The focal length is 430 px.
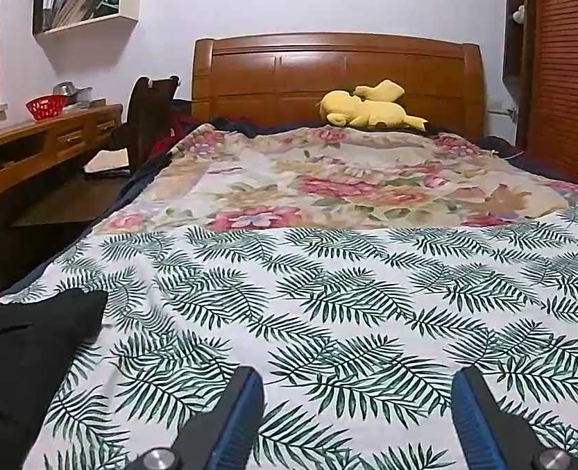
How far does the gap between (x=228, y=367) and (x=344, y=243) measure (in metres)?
0.410

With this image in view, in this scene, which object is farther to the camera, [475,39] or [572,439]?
[475,39]

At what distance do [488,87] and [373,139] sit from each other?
2.955ft

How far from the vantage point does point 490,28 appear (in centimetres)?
196.2

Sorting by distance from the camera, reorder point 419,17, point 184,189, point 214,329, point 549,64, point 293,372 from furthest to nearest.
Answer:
point 419,17, point 549,64, point 184,189, point 214,329, point 293,372

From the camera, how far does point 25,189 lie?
1440 mm

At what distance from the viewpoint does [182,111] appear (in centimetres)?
203.8

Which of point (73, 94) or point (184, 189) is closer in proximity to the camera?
point (184, 189)

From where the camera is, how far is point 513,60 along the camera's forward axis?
191.9cm

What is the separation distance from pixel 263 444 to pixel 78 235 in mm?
1202

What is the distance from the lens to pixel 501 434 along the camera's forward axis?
0.267 ft

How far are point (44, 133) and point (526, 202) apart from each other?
170.5cm

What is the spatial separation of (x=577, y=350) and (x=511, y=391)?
0.140m

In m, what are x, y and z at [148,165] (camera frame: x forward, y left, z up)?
(1.465, 0.508, 0.251)

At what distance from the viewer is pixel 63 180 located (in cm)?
169.5

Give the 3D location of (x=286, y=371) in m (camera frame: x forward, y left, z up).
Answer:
(0.450, 0.006, -0.148)

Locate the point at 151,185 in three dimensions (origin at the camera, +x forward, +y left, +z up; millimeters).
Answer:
(1314, 444, 162)

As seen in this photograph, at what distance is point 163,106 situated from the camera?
163.1 cm

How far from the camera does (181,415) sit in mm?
380

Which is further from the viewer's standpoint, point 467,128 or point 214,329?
point 467,128

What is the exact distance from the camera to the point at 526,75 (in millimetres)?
1634

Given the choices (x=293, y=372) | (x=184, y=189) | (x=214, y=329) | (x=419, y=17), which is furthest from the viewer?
(x=419, y=17)

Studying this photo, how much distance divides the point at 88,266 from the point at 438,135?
1.621 metres
